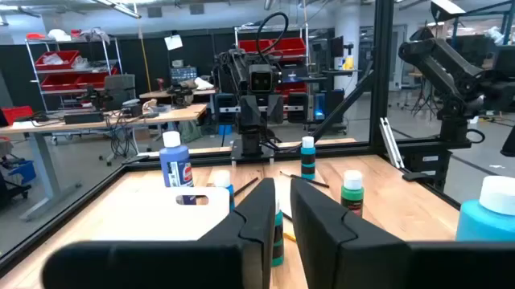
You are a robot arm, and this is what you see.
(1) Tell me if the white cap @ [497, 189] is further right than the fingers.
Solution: yes
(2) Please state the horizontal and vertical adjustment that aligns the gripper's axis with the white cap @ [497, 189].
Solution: 17.6 centimetres to the right, then 4.5 centimetres down
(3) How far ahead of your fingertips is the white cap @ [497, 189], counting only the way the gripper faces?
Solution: roughly 8.2 centimetres
